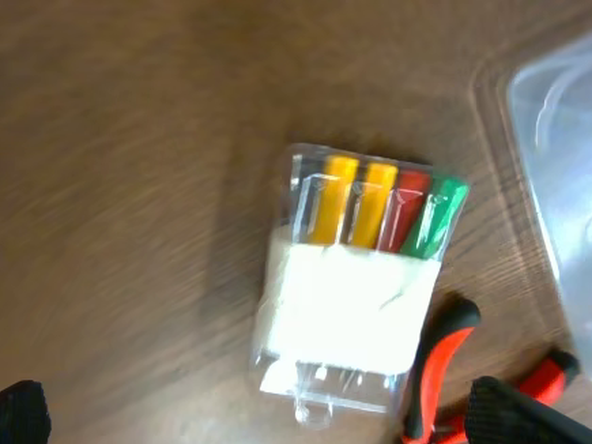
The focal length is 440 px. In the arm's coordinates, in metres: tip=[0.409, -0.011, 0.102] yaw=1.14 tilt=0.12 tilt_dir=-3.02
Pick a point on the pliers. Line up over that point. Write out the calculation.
Pliers: pixel (545, 386)
Going straight down, the gripper lands at: (272, 257)
Gap right in the image ≈ 0.132 m
Gap up in the image ≈ -0.068 m
Image right, in the arm's axes = (cos(yaw), sin(yaw)) = (cos(1.14), sin(1.14)) = (0.418, 0.909)
Image up, in the arm's axes = (-sin(yaw), cos(yaw)) = (-0.909, 0.418)
Move = gap right × image right + gap up × image up = 0.132 × (0.418, 0.909) + (-0.068) × (-0.909, 0.418) = (0.117, 0.092) m
New position = tip + move = (0.409, -0.011) + (0.117, 0.092) = (0.526, 0.081) m
Length of the move = √(0.117² + 0.092²) = 0.149 m
Lined up before moving (within 0.02 m)? 0.149 ≥ 0.02, so no
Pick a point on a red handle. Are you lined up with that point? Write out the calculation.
Red handle: pixel (456, 322)
Going straight down, the gripper lands at: (272, 257)
Gap right in the image ≈ 0.085 m
Gap up in the image ≈ -0.036 m
Image right, in the arm's axes = (cos(yaw), sin(yaw)) = (cos(1.14), sin(1.14)) = (0.418, 0.909)
Image up, in the arm's axes = (-sin(yaw), cos(yaw)) = (-0.909, 0.418)
Move = gap right × image right + gap up × image up = 0.085 × (0.418, 0.909) + (-0.036) × (-0.909, 0.418) = (0.068, 0.062) m
New position = tip + move = (0.409, -0.011) + (0.068, 0.062) = (0.477, 0.051) m
Length of the move = √(0.068² + 0.062²) = 0.092 m
Lined up (within 0.02 m)? 0.092 ≥ 0.02, so no
